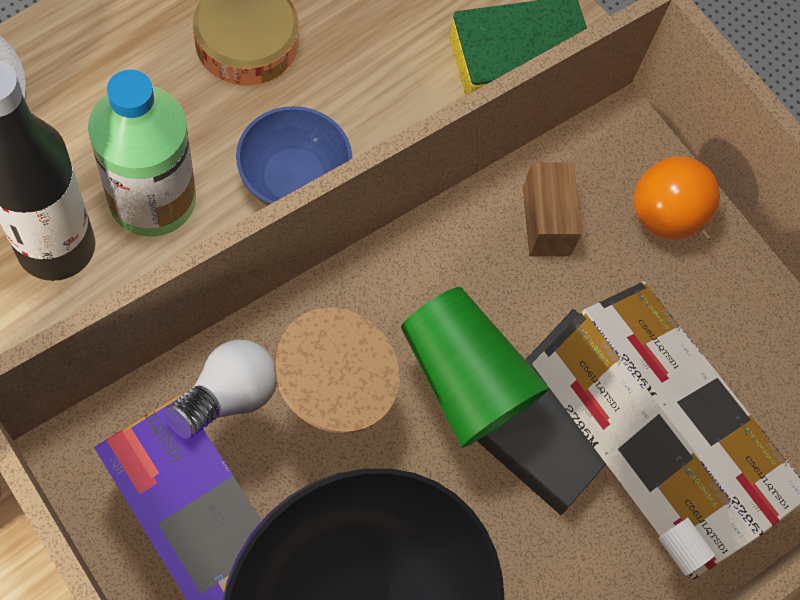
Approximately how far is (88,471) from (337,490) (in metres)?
0.225

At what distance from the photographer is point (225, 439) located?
2.960 ft

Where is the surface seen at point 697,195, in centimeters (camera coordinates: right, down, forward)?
(22.5, -7.9, 94.2)

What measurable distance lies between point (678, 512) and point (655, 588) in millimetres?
71

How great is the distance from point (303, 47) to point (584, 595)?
19.55 inches

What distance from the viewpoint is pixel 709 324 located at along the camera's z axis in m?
0.971

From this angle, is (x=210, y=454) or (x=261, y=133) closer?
(x=210, y=454)

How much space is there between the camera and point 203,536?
2.569ft

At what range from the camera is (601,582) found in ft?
2.908

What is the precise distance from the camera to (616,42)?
950 millimetres

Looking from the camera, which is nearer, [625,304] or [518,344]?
[625,304]

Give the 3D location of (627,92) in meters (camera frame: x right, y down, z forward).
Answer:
(0.192, -0.175, 1.047)

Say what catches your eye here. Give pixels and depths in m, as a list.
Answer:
- bowl [289, 151]: 0.996 m
- coaster [336, 370]: 0.830 m

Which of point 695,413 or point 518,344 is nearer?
point 695,413

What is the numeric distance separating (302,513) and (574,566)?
0.769ft

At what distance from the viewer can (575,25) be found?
1.030 meters

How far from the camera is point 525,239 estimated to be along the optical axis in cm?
98.6

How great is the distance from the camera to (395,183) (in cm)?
91.8
